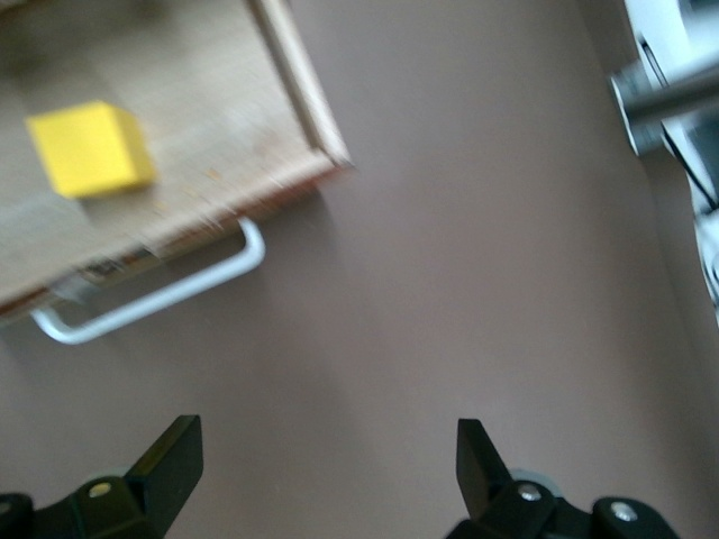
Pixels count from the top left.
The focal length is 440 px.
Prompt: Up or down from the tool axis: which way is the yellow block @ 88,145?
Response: Up

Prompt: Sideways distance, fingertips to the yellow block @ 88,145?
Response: Left: 161 mm

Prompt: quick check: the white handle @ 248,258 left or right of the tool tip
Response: Left

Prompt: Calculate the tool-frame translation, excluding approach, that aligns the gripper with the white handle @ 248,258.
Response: Left: 71 mm; up: 51 mm

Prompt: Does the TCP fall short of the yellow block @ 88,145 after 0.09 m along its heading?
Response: Yes

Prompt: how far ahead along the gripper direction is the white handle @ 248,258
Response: About 162 mm

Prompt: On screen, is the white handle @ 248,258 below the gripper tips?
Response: No

